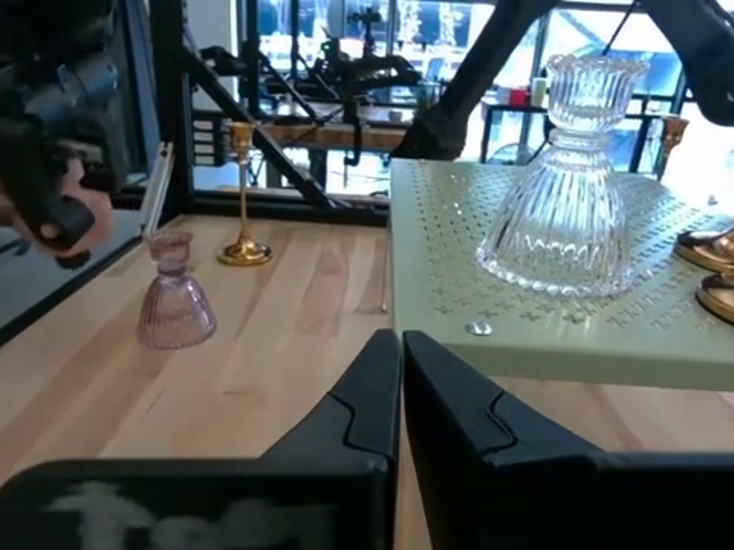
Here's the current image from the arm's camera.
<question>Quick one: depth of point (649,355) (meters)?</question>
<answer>Approximately 0.164 meters.</answer>
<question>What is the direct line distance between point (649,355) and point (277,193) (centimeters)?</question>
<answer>Approximately 73.6 centimeters.</answer>
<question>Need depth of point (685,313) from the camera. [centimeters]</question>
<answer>Approximately 19.3 centimeters.</answer>
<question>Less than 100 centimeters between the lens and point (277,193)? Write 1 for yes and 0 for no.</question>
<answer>1</answer>
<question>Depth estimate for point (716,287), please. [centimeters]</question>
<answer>Approximately 20.0 centimeters.</answer>
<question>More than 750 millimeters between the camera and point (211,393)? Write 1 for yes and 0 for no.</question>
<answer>0</answer>
